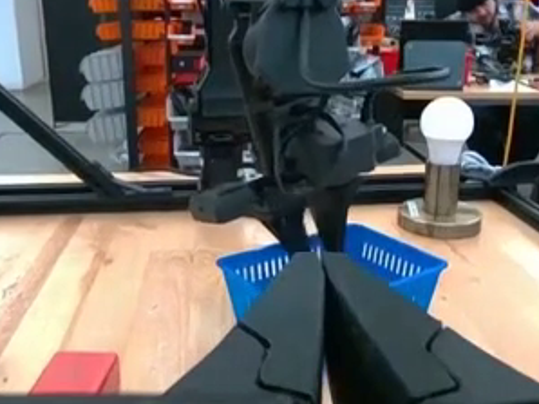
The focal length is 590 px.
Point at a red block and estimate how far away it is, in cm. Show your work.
Pixel: (80, 372)
Edge pixels: (42, 373), (118, 373)
Size in the image = 118 - 42 = 76 px
Physical size ~ 4.7 cm
Distance = focal length * physical size / size in the image = 590 * 4.7 / 76 = 36.5 cm
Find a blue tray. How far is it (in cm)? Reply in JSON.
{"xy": [261, 265], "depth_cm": 48.0}
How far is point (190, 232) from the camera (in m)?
0.676
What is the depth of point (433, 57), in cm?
217.1
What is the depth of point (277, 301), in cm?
8.1
